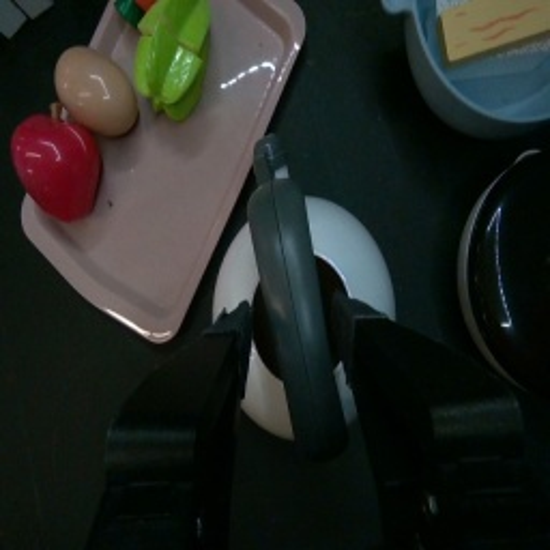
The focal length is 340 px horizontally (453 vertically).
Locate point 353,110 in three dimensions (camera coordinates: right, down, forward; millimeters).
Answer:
(61, -97, 268)

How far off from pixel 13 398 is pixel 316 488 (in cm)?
25.6

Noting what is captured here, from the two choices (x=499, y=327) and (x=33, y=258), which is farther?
(x=33, y=258)

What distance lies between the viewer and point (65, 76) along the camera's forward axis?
0.841 ft

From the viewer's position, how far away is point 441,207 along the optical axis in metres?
0.255

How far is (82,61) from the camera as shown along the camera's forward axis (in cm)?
25.8

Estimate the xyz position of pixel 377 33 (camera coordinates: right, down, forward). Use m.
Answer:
(0.081, -0.146, 0.272)

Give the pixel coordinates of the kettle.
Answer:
(299, 291)

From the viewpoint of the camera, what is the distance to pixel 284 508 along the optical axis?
249mm

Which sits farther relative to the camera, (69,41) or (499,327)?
(69,41)

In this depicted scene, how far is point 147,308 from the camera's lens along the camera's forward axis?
0.269 metres

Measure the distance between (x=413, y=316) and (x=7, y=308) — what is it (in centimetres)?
33.6

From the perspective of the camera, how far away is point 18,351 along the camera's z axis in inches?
11.18

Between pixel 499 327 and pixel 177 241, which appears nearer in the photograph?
pixel 499 327

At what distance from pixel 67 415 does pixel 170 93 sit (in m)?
0.211

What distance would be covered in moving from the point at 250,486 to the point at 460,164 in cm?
24.4

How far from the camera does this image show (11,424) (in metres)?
0.279

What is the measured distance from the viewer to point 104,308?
0.882 feet
